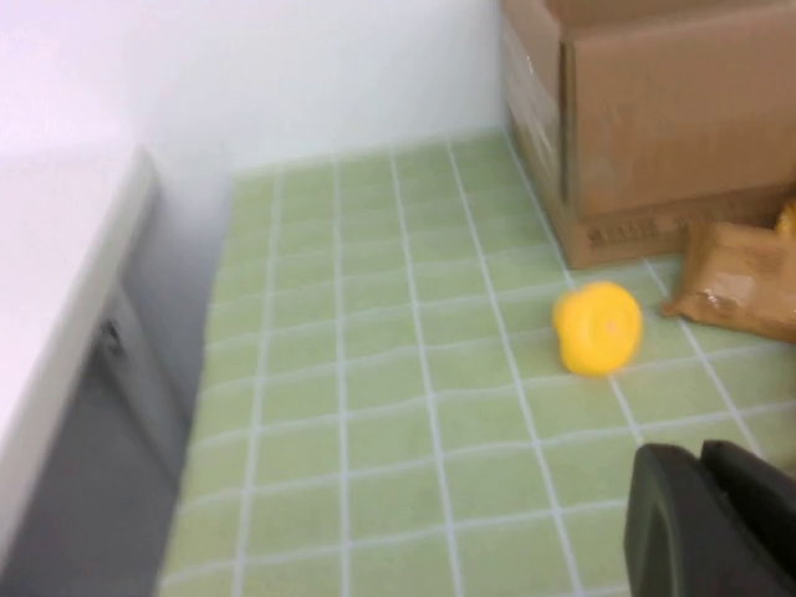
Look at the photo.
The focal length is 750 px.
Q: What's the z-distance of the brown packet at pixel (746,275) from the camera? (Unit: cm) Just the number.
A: 38.5
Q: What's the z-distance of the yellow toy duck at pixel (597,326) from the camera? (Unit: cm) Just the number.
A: 37.1
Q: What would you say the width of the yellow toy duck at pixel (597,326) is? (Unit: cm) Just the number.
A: 4.3
